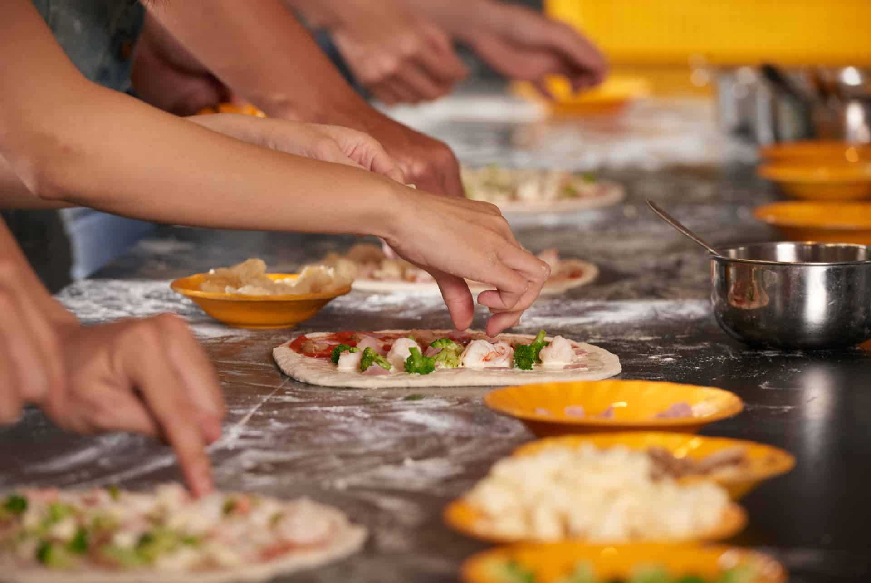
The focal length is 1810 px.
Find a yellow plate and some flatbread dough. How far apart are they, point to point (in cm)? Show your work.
Yellow plate: at (479, 532), depth ≈ 91.3 cm
Flatbread dough: at (440, 377), depth ≈ 126.7 cm
Difference in the image plane ≈ 6.4 cm
Depth difference = 126.7 − 91.3 = 35.4 cm
Distance = √(difference in the image plane² + depth difference²) = √(6.4² + 35.4²) = 36.0 cm
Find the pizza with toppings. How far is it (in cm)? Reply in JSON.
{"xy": [440, 359], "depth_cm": 130.0}
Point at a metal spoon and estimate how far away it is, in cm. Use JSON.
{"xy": [681, 227], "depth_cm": 138.6}
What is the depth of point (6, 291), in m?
1.003
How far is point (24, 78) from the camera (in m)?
1.095
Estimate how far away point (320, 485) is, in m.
1.059
